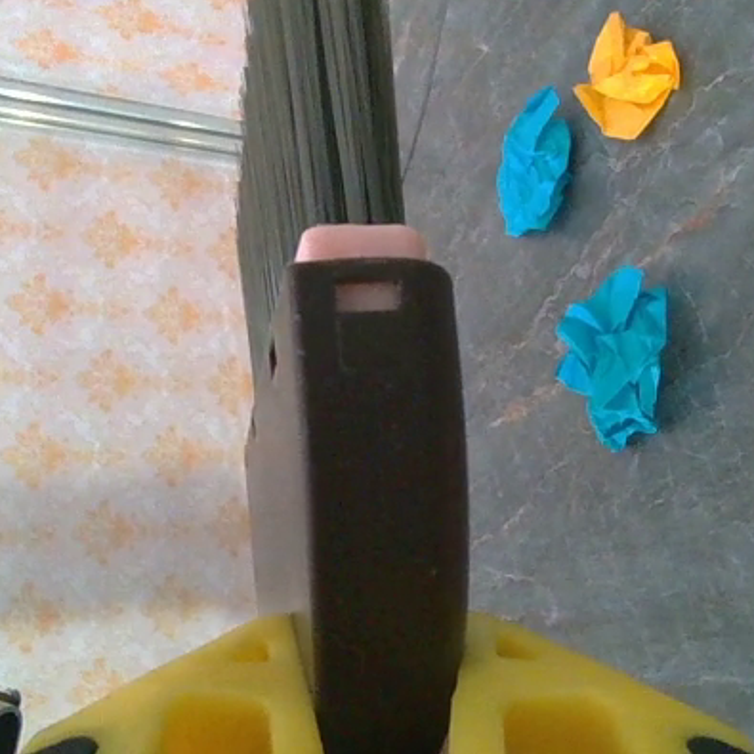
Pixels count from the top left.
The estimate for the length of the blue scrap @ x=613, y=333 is 7 cm.
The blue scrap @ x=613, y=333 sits 29 cm from the camera.
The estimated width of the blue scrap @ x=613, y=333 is 4 cm.
